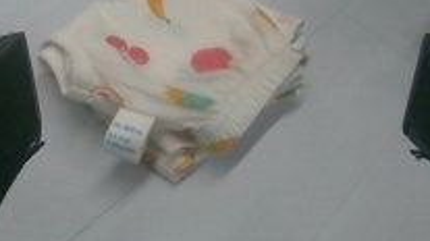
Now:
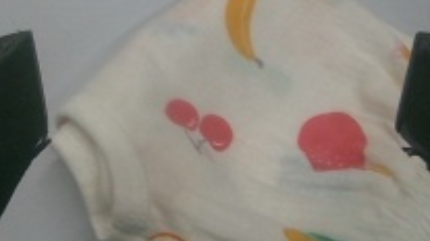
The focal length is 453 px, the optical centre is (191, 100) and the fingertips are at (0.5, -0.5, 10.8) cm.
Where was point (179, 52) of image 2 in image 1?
[117, 13]
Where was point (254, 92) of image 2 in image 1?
[164, 36]
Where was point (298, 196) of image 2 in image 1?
[183, 83]
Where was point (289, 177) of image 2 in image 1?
[181, 76]
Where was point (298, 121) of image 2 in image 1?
[190, 50]
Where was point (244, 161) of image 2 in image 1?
[154, 68]
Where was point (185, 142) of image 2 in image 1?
[117, 54]
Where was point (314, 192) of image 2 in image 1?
[194, 81]
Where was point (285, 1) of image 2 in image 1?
out of view
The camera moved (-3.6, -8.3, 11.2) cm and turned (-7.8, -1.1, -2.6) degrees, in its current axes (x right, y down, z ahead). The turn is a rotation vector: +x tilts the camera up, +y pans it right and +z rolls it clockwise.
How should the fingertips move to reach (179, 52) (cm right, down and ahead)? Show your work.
Same point in image 1: (117, 13)
Lens distortion: small
Without the rotation = (117, 13) rotated by (7.8, 1.1, 2.6) degrees = (129, -56)
Parallax in y = -56 − 52 = -108 px
Pixels from centre = -56 − 100 = -156 px
Depth = (focal length × move down − pixels from centre × move ahead) ÷ parallax = (453 × (-8.3) − (-156) × 11.2) ÷ (-108) = (-3759.9 − (-1747.2)) ÷ (-108) = -2012.7 ÷ (-108) = 18.6 cm
Right of the camera = (x − centre x) × depth ÷ focal length = (179 − 191) × 18.6 ÷ 453 = -0.5 cm
Down from the camera = (y − centre y) × depth ÷ focal length = (52 − 100) × 18.6 ÷ 453 = -2.0 cm
From the fingertips = (right, down, depth) − fingertips = (-0.5, -2.0, 18.6) − (0.5, -0.5, 10.8) = (-1.0, -1.5, 7.8) cm
Would the fingertips close on that exact spot? no
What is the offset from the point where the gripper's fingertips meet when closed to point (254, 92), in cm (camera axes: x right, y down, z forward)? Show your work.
Same point in image 1: (164, 36)
Lens distortion: small
Without the rotation = (164, 36) rotated by (7.8, 1.1, 2.6) degrees = (177, -29)
Parallax in y = -29 − 92 = -121 px
Pixels from centre = -29 − 100 = -129 px
Depth = (focal length × move down − pixels from centre × move ahead) ÷ parallax = (453 × (-8.3) − (-129) × 11.2) ÷ (-121) = (-3759.9 − (-1444.8)) ÷ (-121) = -2315.1 ÷ (-121) = 19.1 cm
Right of the camera = (x − centre x) × depth ÷ focal length = (254 − 191) × 19.1 ÷ 453 = 2.7 cm
Down from the camera = (y − centre y) × depth ÷ focal length = (92 − 100) × 19.1 ÷ 453 = -0.3 cm
From the fingertips = (right, down, depth) − fingertips = (2.7, -0.3, 19.1) − (0.5, -0.5, 10.8) = (2.2, 0.2, 8.3) cm
Would the fingertips close on that exact spot? no
